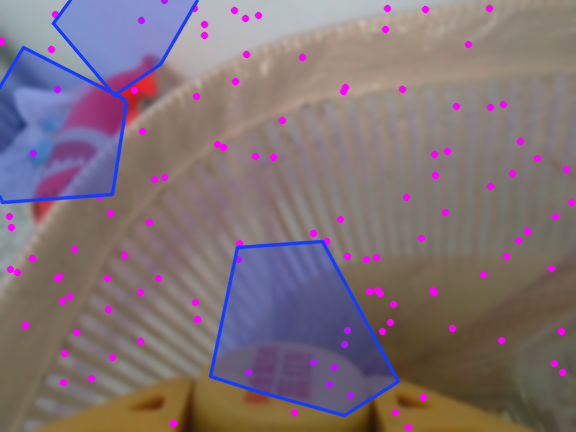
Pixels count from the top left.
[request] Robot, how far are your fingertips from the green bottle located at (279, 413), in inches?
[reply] 0.8 inches
